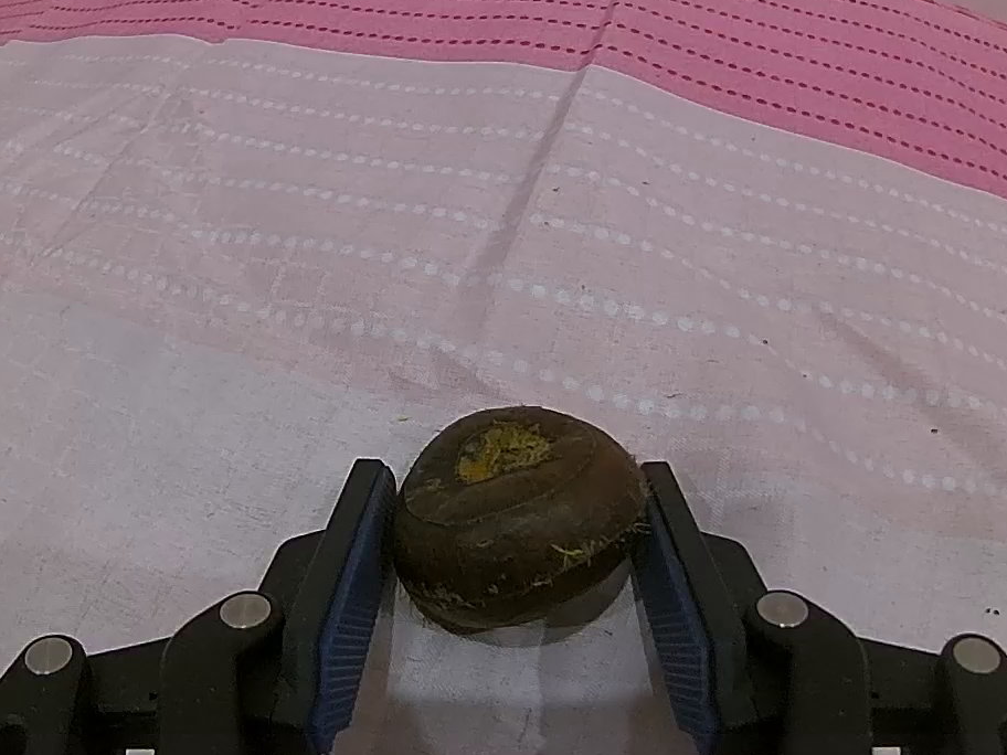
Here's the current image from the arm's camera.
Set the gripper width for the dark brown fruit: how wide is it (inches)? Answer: 1.6 in
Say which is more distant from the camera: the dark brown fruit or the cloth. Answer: the cloth
